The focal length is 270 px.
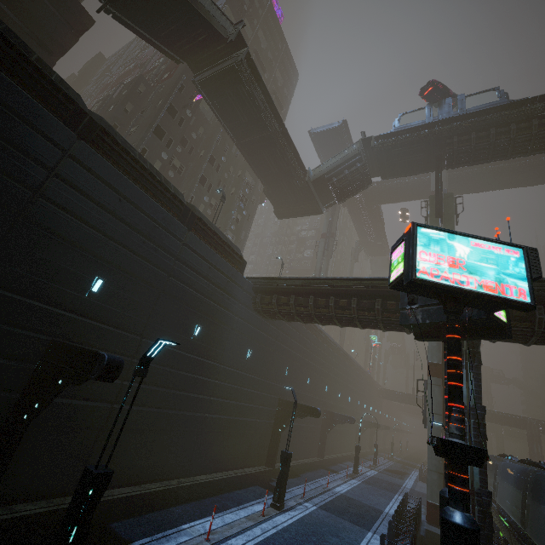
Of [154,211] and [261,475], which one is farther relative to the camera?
[261,475]

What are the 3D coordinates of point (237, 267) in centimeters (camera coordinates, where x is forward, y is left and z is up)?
(1945, 252, 33)

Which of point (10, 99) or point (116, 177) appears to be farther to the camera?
point (116, 177)

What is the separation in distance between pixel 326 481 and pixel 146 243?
22.3 meters

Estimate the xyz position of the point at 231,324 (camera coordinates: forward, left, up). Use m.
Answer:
(17.78, 2.69, -3.36)

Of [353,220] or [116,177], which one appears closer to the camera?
[116,177]

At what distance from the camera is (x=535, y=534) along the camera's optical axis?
39.4 ft

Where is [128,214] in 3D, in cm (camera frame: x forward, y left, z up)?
(1185, 628, 254)

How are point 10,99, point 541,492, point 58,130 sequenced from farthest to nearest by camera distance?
1. point 541,492
2. point 58,130
3. point 10,99

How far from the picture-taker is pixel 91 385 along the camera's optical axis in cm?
1056

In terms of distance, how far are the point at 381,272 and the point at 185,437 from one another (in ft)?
211

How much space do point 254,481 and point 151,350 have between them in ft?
47.7

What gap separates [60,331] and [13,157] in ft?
19.2

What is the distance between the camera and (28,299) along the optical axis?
9000 millimetres

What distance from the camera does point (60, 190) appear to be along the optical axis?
9703mm

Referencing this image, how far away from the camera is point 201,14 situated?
17219mm

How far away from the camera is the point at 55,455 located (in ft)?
31.9

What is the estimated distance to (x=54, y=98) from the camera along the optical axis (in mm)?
10117

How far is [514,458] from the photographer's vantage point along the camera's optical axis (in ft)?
64.7

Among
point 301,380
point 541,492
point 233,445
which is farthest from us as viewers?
point 301,380

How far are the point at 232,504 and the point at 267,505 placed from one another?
213 cm

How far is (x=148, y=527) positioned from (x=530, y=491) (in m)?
17.0

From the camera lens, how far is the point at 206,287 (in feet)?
52.1
